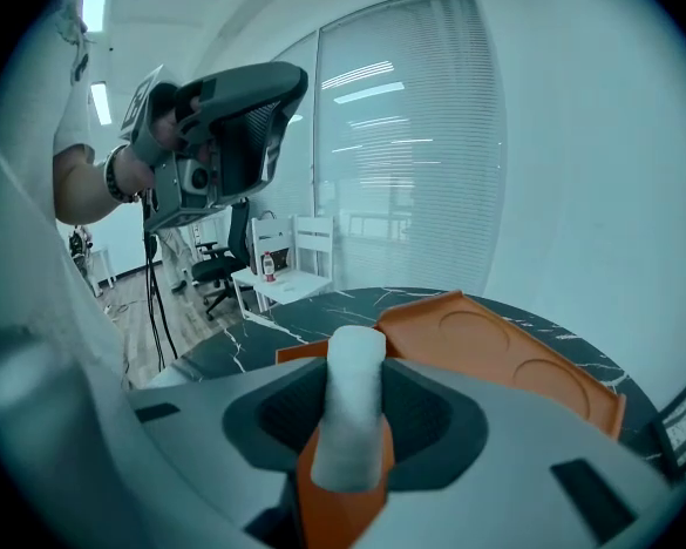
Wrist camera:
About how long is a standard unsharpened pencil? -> A standard unsharpened pencil is about 19 centimetres long.
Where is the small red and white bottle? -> On the white chair
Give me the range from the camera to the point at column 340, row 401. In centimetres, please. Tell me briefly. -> In camera coordinates, the point at column 340, row 401 has a depth of 8.5 centimeters.
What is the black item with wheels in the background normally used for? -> Sitting on
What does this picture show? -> A gripper holds a white cylinder near an orange tray on a dark marbled table, while a person's hand holds another gripper device in a bright room with chairs.
